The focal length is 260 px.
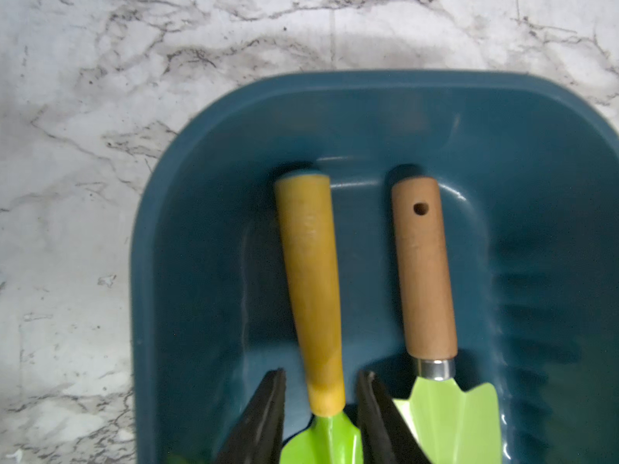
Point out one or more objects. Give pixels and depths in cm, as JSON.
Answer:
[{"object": "storage box", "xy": [547, 160], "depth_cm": 10.1}, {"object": "wooden-handled shovel", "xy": [422, 272], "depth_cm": 12.0}, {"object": "yellow-handled shovel", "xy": [310, 280], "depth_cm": 11.4}]

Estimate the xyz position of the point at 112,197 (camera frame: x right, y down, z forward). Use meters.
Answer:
(-0.096, -0.016, 0.131)

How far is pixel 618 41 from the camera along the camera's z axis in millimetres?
171

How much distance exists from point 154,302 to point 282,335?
0.239 feet

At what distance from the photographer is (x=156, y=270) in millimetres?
69

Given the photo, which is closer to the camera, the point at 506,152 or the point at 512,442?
the point at 506,152

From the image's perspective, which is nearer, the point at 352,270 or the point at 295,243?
the point at 295,243

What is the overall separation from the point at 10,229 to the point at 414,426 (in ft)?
0.676

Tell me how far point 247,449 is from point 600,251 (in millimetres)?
135

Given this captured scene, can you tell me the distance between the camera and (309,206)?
0.115 m

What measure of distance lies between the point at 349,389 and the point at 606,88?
24.6 centimetres

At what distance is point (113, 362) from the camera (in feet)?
0.409

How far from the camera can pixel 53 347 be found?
0.402 ft

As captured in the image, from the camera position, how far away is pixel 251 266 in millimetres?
130

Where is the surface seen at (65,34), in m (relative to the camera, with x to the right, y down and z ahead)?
(-0.120, -0.092, 0.135)

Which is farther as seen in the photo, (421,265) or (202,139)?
(421,265)

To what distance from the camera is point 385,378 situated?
13.2 centimetres

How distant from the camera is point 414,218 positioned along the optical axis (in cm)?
12.3
